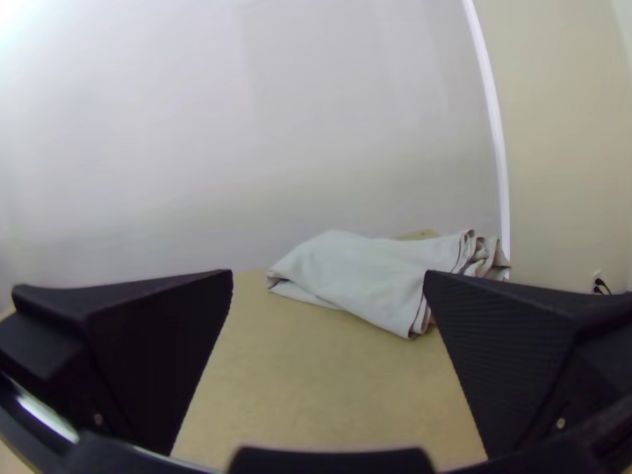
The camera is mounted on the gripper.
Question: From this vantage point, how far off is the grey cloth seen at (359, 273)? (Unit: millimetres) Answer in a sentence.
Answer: The picture puts the grey cloth seen at (359, 273) at a depth of 389 mm.

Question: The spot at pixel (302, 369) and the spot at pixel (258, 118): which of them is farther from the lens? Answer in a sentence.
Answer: For the spot at pixel (302, 369) versus the spot at pixel (258, 118), the deeper object is the spot at pixel (258, 118).

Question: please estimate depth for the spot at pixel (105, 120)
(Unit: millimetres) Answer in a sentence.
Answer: The depth of the spot at pixel (105, 120) is 540 mm.

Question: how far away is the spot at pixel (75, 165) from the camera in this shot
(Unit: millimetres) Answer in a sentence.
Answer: Judging by eye, the spot at pixel (75, 165) is 562 mm from the camera.

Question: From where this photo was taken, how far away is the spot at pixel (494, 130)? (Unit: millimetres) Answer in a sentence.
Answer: The spot at pixel (494, 130) has a depth from the camera of 610 mm.

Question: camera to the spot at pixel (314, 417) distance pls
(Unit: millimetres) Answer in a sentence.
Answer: The camera sees the spot at pixel (314, 417) at a depth of 221 mm.

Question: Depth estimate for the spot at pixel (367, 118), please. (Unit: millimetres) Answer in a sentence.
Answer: Looking through the camera, the spot at pixel (367, 118) is about 589 mm away.

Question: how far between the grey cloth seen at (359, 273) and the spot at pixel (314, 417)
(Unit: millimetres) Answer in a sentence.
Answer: The distance from the grey cloth seen at (359, 273) to the spot at pixel (314, 417) is 206 mm.

